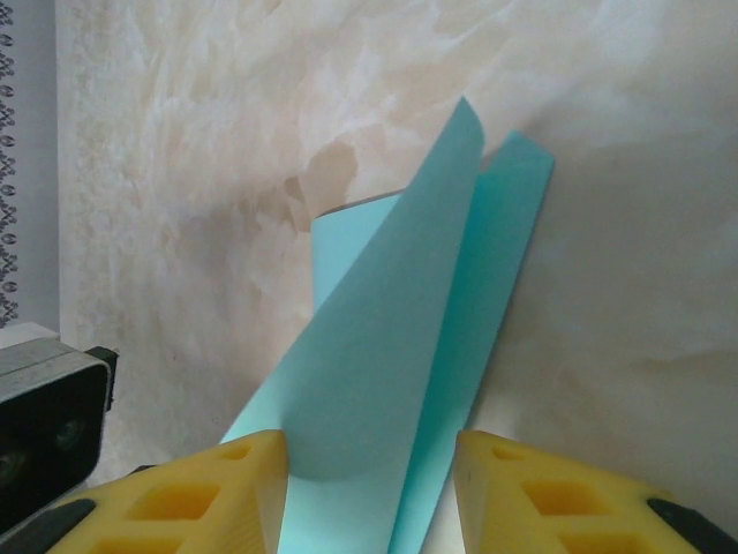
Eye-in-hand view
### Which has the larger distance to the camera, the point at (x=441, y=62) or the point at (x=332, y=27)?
the point at (x=332, y=27)

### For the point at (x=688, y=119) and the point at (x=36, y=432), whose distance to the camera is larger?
the point at (x=36, y=432)

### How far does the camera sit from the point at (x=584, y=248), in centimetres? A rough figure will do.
9cm

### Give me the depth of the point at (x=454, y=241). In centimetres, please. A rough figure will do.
9cm

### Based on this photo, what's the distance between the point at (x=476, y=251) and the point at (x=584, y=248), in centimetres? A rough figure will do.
2cm

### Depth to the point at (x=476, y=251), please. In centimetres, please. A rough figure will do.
10cm

